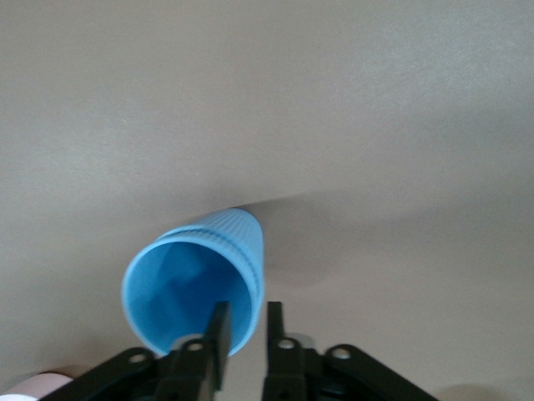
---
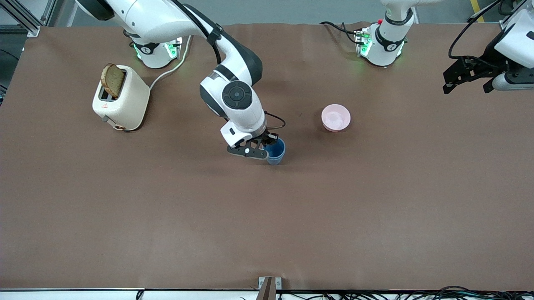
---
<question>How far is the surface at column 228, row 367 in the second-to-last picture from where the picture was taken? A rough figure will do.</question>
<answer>It's about 35 cm away.</answer>
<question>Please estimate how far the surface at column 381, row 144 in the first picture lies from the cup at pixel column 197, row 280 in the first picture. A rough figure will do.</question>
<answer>roughly 20 cm</answer>
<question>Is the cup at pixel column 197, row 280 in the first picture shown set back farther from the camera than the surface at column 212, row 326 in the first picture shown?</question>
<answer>Yes.</answer>
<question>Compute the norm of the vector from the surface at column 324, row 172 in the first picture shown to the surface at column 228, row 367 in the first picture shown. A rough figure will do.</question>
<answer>I get 23 cm.</answer>
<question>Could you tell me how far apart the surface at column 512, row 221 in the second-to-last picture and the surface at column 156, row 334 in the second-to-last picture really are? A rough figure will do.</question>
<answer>roughly 31 cm</answer>
